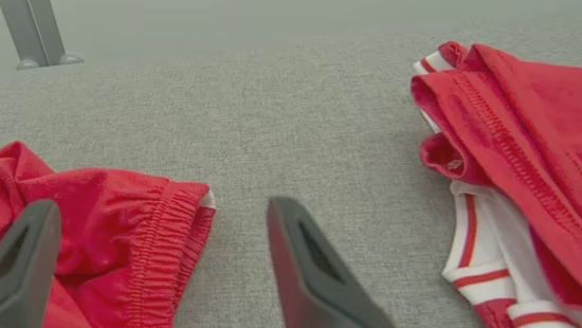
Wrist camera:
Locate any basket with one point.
I don't see any basket in this image.
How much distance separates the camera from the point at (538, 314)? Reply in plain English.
204 mm, roughly.
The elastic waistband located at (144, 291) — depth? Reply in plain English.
It's about 194 mm away.
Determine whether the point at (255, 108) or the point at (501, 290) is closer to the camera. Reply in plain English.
The point at (501, 290) is the nearer one.
